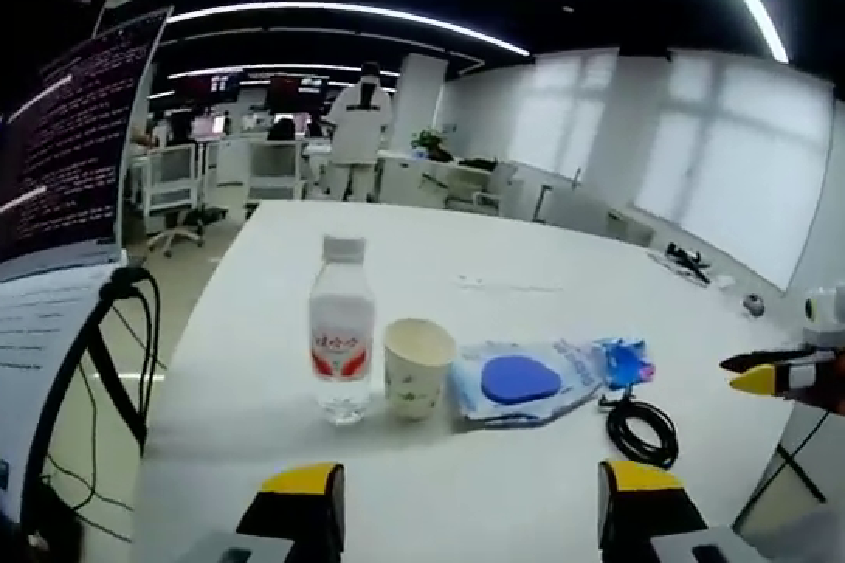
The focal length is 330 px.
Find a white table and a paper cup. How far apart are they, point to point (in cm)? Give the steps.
White table: at (428, 495), depth ≈ 24.8 cm
Paper cup: at (417, 368), depth ≈ 27.0 cm
Offset across the image ≈ 10.8 cm
Depth offset = 27.0 - 24.8 = 2.2 cm
Total distance = sqrt(offset across the image^2 + depth offset^2) = sqrt(10.8^2 + 2.2^2) = 11.0 cm
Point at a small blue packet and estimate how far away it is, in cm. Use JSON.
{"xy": [628, 362], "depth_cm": 50.1}
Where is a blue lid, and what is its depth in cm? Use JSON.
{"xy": [515, 379], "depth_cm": 39.4}
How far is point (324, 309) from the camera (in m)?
0.22
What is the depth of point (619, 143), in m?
2.70
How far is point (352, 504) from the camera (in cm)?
22.1
